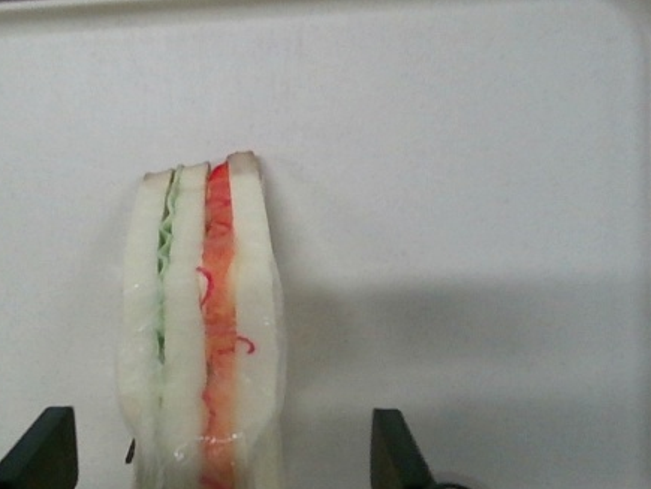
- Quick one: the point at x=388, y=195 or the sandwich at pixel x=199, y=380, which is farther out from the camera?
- My answer is the point at x=388, y=195.
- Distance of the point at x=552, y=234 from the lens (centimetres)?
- Close to 24.0 centimetres.
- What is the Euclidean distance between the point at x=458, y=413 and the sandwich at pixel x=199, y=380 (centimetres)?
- approx 12.5 centimetres
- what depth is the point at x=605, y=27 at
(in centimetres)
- 23.5 centimetres.
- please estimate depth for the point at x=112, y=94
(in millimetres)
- 225 millimetres, roughly.
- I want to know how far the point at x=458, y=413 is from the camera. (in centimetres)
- The point at x=458, y=413 sits about 24.4 centimetres away.
